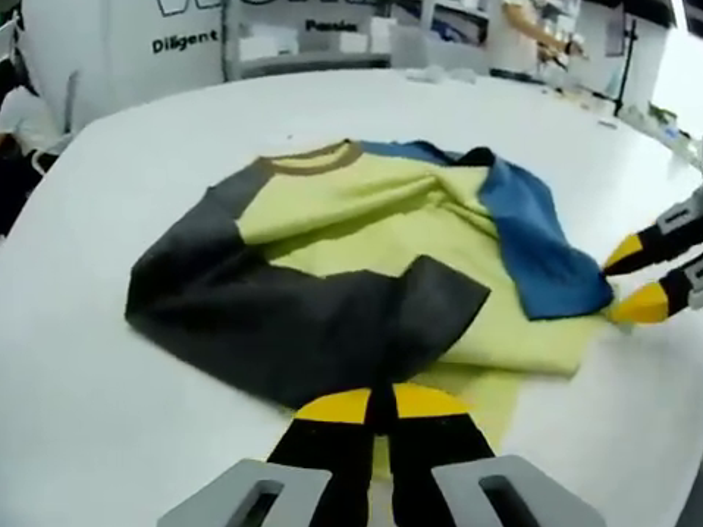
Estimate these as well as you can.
[request] Can you tell how far the spot at (x=374, y=197) is from the camera, in centimetres? Roughly is fine.
[reply] Around 26 cm
[request] Which is the far one, the garment seen at (x=373, y=231) or the spot at (x=251, y=182)?
[reply] The spot at (x=251, y=182)
[request] Looking at this photo, would you say the spot at (x=347, y=102) is nearer to the camera than the spot at (x=201, y=191)? (Y/N)
[reply] N
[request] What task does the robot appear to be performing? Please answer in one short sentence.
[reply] The robot appears to be folding a shirt on a table.
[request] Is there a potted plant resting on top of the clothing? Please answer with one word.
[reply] No
[request] Tell me the distance from the viewpoint to the blue sleeve seen at (x=534, y=238). Give it in centimetres. Roughly is fine.
[reply] Around 23 cm
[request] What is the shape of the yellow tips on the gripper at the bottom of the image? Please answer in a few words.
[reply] Rounded and curved
